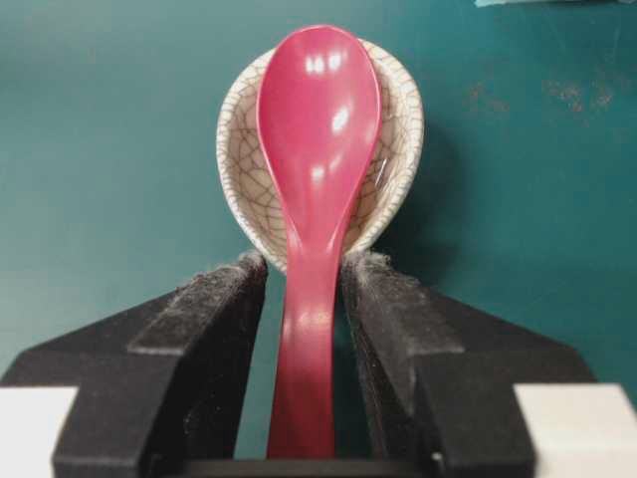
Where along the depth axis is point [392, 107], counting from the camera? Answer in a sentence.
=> I'd estimate 203 mm.
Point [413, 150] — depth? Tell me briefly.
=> Close to 187 mm.
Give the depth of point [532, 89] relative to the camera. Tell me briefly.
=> 236 mm from the camera.
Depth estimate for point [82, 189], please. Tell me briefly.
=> Looks like 233 mm.
